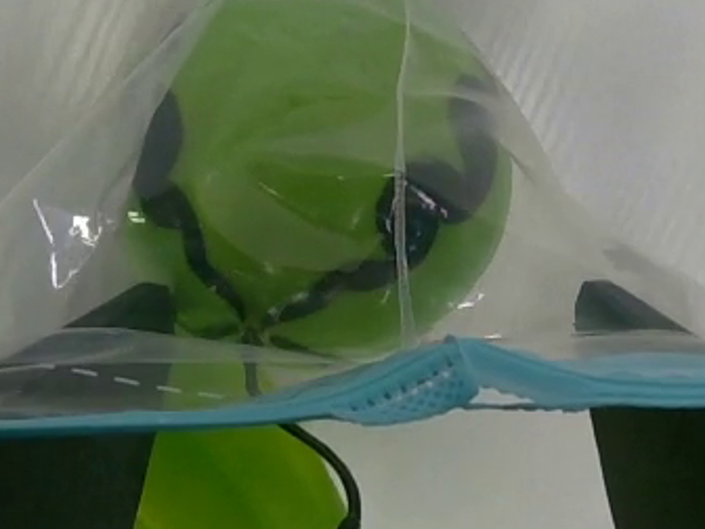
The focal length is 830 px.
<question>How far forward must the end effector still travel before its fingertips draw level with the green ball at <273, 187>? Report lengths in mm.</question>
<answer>15 millimetres.</answer>
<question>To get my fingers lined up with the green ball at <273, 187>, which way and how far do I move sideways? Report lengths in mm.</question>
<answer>Left: 18 millimetres.</answer>
